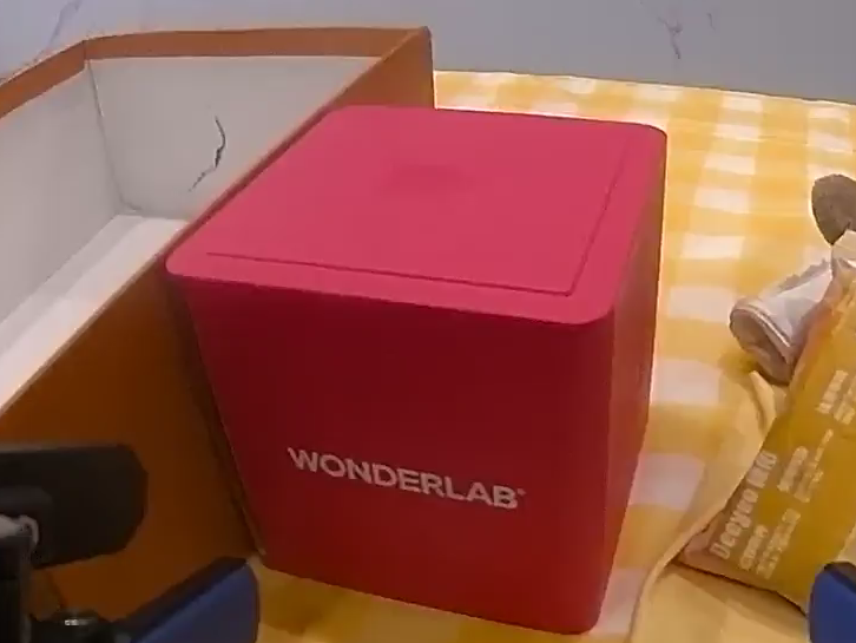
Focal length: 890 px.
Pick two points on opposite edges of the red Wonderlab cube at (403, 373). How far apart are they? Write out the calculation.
Physical size ~ 16.4 cm
Opposite edges: (386, 597), (425, 110)
Size in the image = sqrt((425 - 386)**2 + (597 - 110)**2) = 489 px
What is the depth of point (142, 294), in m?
0.22
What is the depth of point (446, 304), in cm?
20.6
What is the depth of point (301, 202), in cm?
24.9
